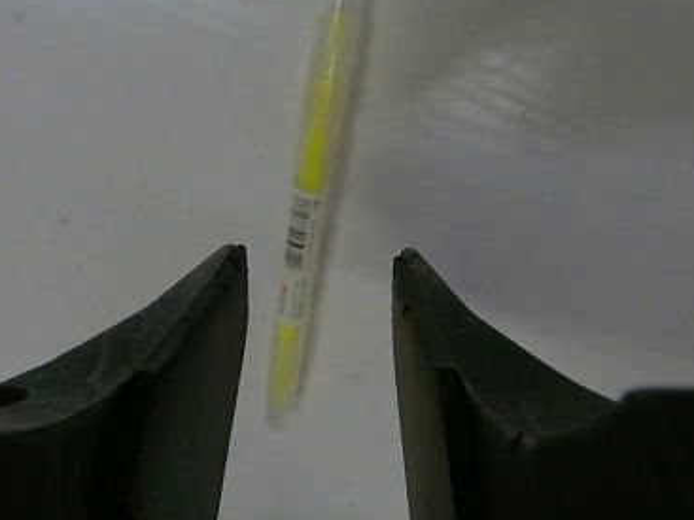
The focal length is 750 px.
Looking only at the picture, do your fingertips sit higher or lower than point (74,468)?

Higher.

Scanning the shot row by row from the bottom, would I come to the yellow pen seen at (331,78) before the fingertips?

Nope.

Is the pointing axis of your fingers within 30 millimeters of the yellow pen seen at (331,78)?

Yep.

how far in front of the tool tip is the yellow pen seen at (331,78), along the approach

Roughly 1.6 inches.

